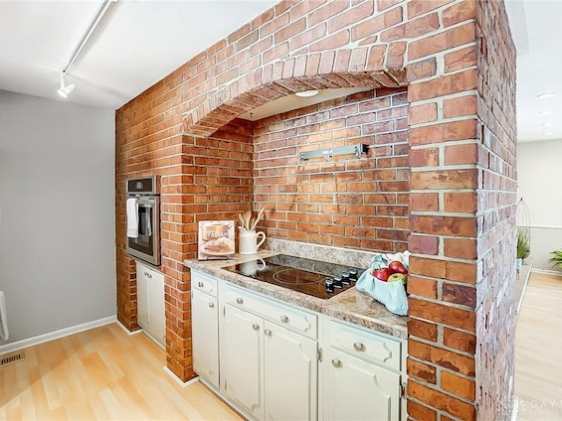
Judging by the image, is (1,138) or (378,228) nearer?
(378,228)

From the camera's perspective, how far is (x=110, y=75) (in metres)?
2.49

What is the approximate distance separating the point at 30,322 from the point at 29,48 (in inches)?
97.7

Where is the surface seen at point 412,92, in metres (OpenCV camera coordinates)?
(0.47, -0.42, 1.09)

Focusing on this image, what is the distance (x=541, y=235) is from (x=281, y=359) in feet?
21.0

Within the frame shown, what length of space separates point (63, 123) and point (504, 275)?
393 cm

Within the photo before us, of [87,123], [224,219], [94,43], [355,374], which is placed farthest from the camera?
[87,123]

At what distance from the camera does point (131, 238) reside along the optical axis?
304 cm

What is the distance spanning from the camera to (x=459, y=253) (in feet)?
3.24

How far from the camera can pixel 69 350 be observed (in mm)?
2925

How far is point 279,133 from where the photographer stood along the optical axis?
2702mm

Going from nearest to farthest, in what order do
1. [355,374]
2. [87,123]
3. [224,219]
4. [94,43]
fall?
[355,374] → [94,43] → [224,219] → [87,123]

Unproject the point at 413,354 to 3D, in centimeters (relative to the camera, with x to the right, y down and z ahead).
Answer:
(48, 53, 111)

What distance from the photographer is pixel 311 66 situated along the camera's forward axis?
141cm

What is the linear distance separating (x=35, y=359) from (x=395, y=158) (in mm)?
3434

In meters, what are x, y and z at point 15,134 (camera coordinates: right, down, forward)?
(-2.45, -0.70, 2.91)

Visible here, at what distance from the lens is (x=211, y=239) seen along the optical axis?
2.34 metres

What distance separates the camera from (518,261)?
488 cm

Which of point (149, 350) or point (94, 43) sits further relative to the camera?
point (149, 350)

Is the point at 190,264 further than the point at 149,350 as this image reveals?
No

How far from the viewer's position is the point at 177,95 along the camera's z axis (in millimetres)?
2376

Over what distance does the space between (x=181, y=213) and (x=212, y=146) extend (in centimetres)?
61

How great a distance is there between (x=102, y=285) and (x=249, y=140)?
7.59 ft
